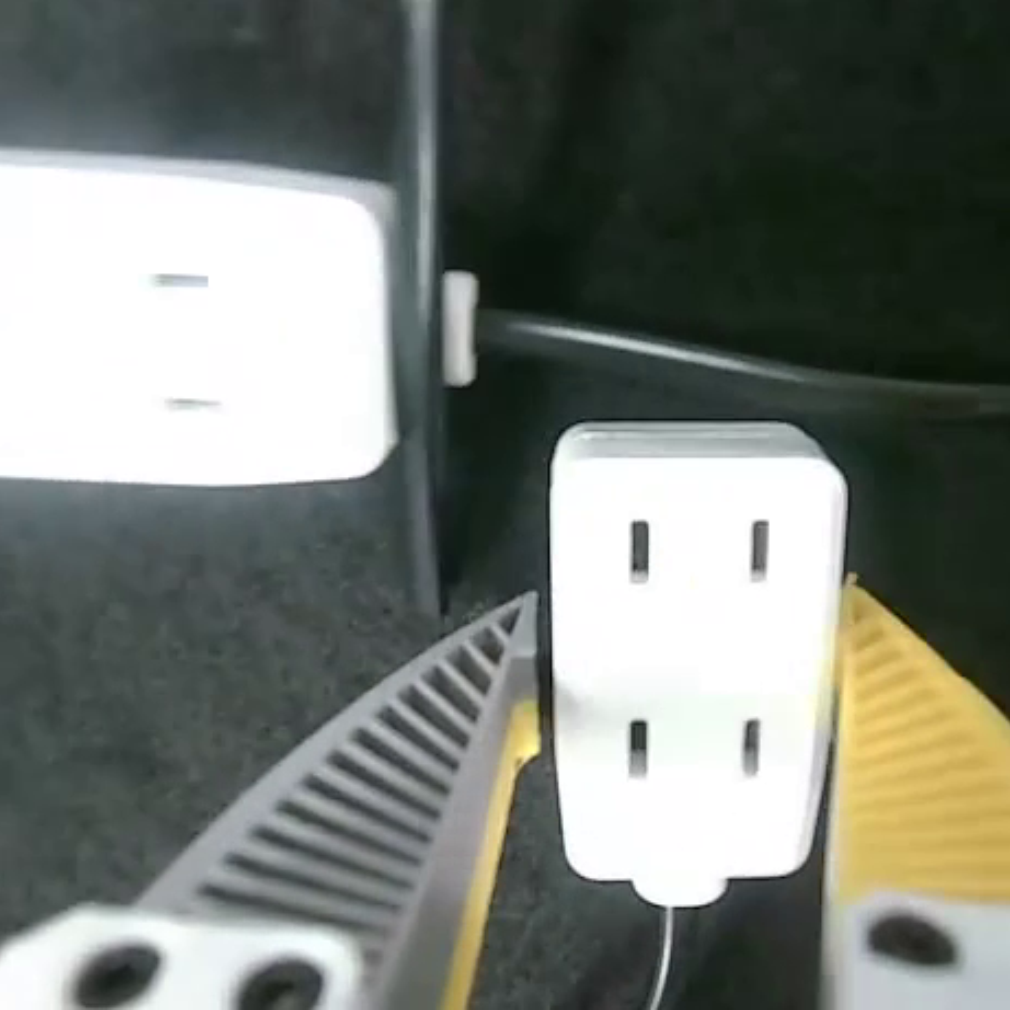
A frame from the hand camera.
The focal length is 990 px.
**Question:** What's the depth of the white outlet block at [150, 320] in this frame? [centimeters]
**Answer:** 9.5 cm

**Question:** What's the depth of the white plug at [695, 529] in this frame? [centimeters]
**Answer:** 10.2 cm

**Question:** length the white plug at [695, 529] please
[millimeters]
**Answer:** 56 mm

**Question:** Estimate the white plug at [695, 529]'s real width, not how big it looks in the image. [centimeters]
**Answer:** 3.0 cm

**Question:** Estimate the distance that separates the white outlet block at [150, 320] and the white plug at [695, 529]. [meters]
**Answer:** 0.057 m

